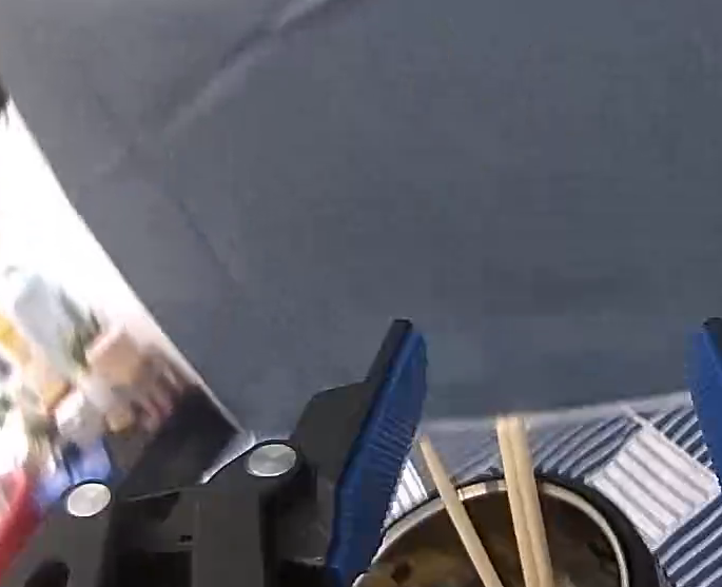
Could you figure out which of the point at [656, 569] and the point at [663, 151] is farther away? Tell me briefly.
the point at [663, 151]
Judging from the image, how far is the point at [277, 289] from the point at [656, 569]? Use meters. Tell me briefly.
Somewhere around 0.389 metres.
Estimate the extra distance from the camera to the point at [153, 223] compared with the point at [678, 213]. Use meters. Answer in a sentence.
It's 0.251 metres deeper.
